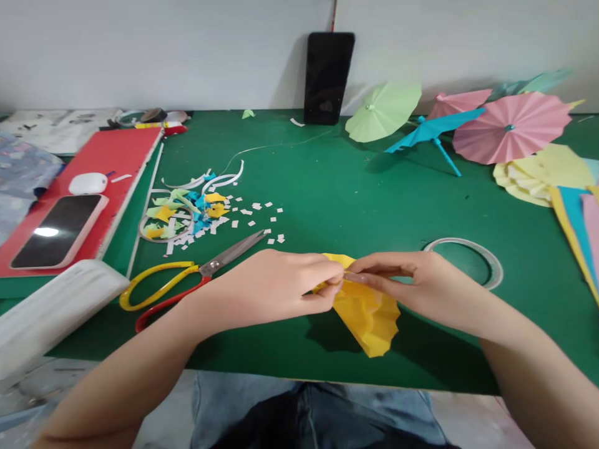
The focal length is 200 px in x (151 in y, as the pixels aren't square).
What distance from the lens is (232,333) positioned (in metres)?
0.218

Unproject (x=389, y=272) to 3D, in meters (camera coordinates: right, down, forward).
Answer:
(0.088, 0.062, 0.196)

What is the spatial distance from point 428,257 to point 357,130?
35.9cm

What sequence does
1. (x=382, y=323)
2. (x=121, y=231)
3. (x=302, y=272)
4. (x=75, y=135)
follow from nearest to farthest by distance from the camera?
1. (x=302, y=272)
2. (x=382, y=323)
3. (x=121, y=231)
4. (x=75, y=135)

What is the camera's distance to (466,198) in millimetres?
315

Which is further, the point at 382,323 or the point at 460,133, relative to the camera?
the point at 460,133

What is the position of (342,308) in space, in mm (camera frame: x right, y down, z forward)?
(42, 111, 198)

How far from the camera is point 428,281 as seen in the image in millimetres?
151

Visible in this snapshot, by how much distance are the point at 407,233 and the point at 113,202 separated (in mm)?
452

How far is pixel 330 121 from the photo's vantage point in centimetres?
41.6

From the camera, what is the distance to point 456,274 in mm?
149

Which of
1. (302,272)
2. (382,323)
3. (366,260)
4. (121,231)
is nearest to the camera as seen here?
(302,272)

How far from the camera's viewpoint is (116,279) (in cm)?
22.9

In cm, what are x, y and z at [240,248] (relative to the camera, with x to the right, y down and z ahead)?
(-8.1, 4.4, 26.7)

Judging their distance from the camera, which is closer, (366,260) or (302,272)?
(302,272)

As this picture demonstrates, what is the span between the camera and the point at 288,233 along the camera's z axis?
0.941 ft

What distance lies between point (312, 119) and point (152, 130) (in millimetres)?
340

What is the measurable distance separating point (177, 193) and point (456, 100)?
506mm

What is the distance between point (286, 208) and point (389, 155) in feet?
0.786

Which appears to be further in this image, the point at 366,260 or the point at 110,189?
the point at 110,189

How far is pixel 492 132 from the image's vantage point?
1.056 feet

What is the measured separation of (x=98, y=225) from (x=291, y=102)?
19.26 inches

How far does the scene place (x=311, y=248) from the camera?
271 millimetres
